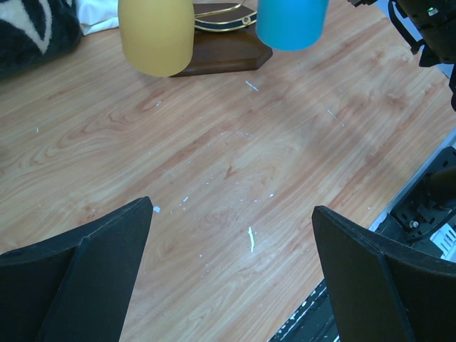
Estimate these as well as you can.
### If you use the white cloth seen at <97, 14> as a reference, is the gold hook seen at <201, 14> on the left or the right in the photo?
right

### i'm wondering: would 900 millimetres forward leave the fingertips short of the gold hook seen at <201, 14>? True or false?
false

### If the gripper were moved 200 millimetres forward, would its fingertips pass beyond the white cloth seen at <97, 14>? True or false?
false

